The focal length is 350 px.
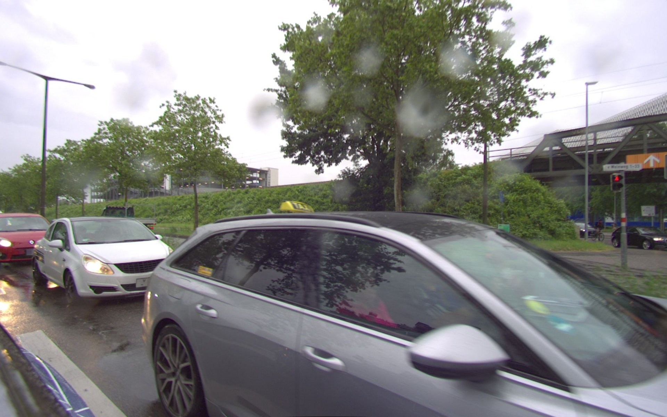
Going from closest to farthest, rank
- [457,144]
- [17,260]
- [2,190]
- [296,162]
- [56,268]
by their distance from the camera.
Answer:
[56,268], [17,260], [457,144], [296,162], [2,190]

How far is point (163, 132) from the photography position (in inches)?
1013

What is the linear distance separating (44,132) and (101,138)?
52.5 feet

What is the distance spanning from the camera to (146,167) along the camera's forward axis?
1492 inches

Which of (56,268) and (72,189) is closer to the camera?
(56,268)

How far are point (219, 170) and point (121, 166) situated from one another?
1668cm

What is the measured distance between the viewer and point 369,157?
23.8 m

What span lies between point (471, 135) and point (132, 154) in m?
33.4

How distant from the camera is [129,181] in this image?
33.7m

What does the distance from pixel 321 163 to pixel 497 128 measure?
1725cm

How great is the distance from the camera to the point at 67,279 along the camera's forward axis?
18.8 ft

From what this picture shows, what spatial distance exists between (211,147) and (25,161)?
63.2m

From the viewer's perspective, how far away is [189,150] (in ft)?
93.7

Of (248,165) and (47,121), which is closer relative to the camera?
(47,121)

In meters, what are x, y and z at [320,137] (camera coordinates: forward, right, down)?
(23.79, -0.51, -4.67)

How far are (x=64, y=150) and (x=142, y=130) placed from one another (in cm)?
1487

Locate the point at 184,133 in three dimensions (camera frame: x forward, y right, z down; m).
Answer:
(25.47, -10.54, -5.30)

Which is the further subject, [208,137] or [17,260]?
[208,137]

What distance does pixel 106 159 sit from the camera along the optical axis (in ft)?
112

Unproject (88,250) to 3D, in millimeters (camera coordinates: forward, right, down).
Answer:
(5656, -3908, 689)

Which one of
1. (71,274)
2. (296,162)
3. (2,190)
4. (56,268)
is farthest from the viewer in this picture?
(2,190)

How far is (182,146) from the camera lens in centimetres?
2529

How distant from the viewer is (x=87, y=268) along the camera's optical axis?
5.44 m
